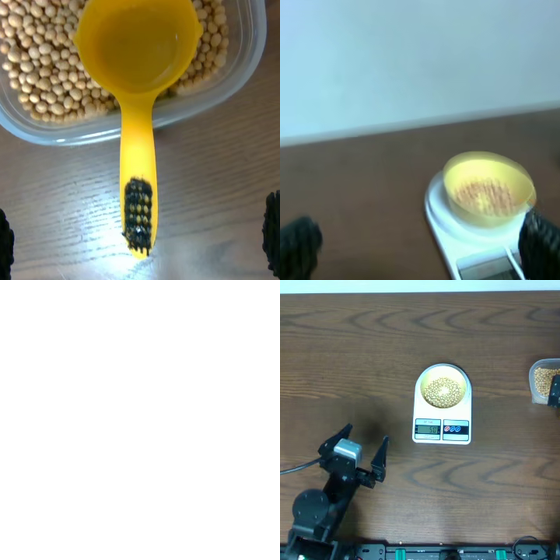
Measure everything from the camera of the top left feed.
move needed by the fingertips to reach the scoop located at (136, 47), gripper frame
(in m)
In the tool frame, the scoop located at (136, 47) is offset from the fingertips by 0.003 m to the right, 0.059 m up and 0.084 m forward.

